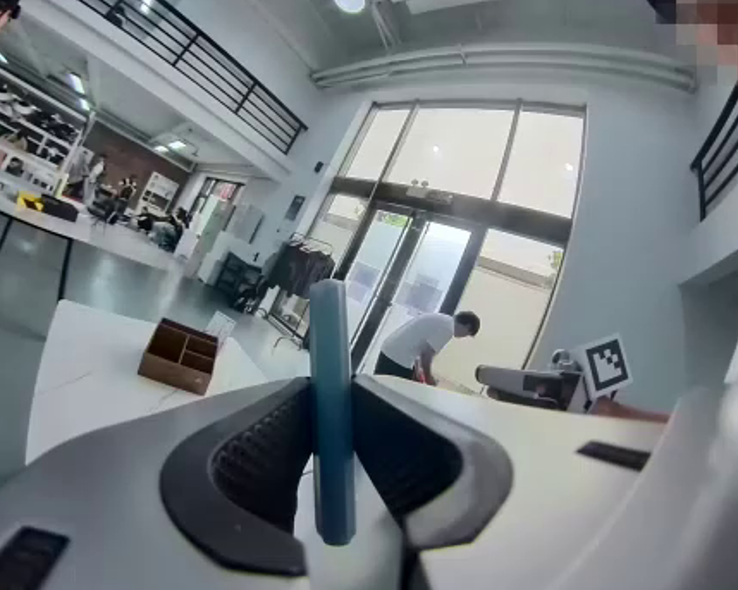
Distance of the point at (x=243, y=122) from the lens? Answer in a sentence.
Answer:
The depth of the point at (x=243, y=122) is 327.0 cm.
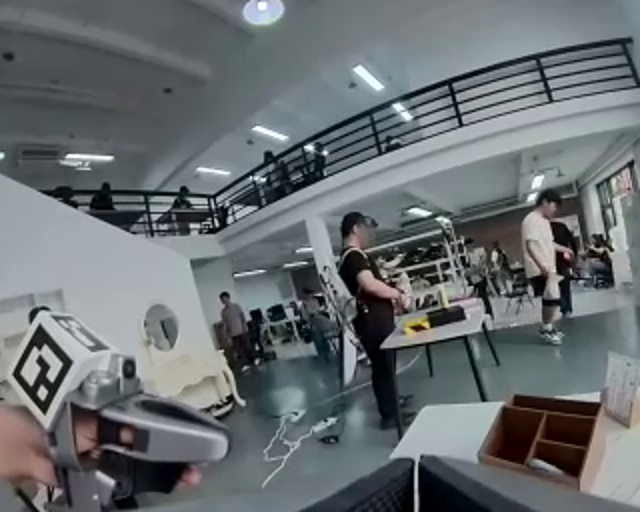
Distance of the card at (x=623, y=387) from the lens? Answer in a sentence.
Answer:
The depth of the card at (x=623, y=387) is 37.0 cm.
